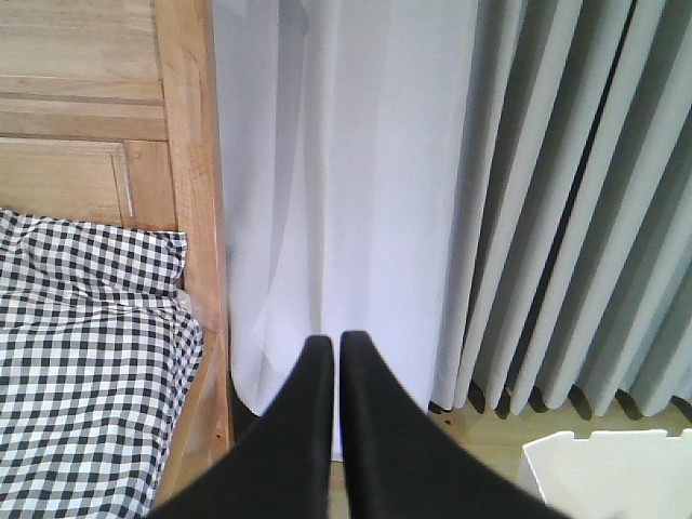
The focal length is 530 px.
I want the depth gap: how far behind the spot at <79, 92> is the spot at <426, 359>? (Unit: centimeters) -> about 30.1 cm
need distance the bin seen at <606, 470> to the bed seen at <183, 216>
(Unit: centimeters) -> about 71.2 cm
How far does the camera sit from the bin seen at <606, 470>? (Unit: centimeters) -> about 74.7 cm
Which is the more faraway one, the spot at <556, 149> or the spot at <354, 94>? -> the spot at <556, 149>
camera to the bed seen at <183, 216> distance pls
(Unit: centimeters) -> about 83.8 cm
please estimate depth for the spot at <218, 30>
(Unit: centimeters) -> about 83.9 cm
